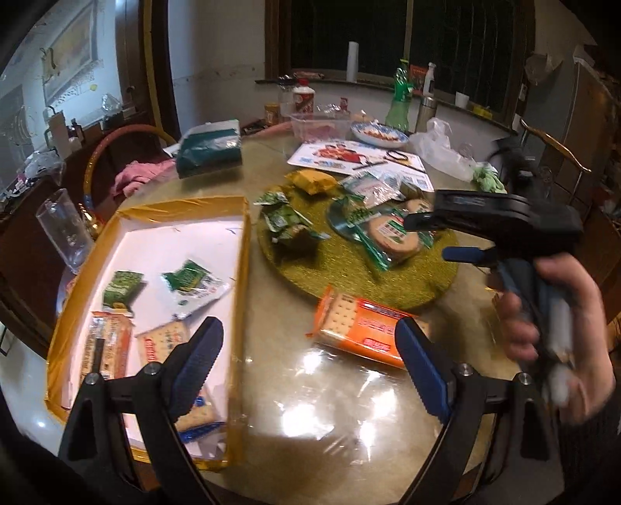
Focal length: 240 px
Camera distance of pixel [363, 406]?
195mm.
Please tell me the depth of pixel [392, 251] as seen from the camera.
278mm.
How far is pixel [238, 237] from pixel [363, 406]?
248mm.
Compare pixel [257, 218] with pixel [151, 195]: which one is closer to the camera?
Pixel [257, 218].
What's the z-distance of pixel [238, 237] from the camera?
302mm.
